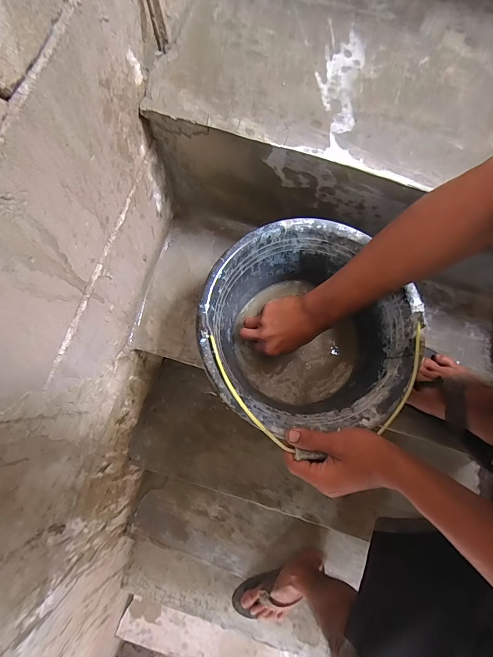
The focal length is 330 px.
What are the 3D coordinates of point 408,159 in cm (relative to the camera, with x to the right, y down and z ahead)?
(20.7, -21.6, 41.8)

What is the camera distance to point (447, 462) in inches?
33.10

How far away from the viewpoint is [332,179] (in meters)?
0.45

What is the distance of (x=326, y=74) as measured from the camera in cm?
44.9

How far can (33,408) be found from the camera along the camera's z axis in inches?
15.90

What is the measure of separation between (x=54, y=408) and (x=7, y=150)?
1.034ft

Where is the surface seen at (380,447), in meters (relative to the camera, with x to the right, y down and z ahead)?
(0.148, 0.131, 0.363)

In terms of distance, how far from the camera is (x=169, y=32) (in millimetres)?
440

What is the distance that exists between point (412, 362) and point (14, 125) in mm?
489

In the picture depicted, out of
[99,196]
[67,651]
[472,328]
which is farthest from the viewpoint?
[67,651]

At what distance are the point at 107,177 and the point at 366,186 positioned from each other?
1.116 feet

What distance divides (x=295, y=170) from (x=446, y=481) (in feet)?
1.40

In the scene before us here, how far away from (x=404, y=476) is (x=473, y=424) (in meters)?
0.26

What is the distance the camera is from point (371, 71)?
44.9cm

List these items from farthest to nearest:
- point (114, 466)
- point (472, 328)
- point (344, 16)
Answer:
1. point (114, 466)
2. point (472, 328)
3. point (344, 16)

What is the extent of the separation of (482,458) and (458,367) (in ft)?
0.50

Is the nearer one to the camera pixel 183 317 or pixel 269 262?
pixel 269 262

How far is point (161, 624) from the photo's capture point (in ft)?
4.40

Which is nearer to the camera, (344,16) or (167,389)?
(344,16)

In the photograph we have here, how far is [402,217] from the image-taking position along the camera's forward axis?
355 mm

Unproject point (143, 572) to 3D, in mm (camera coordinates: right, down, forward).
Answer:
(-369, 873, 1170)

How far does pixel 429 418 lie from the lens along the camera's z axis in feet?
1.87

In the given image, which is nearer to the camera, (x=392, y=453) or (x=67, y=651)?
(x=392, y=453)
